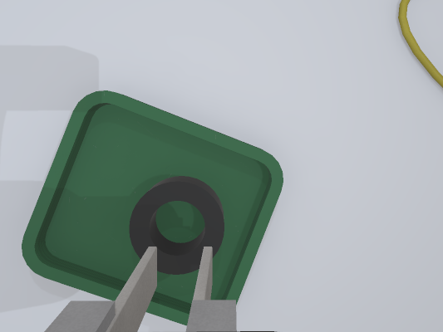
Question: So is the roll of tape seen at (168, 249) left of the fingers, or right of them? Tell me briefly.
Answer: From what I can see, left.

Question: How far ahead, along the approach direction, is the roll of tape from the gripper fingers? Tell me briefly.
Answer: 3.0 centimetres.

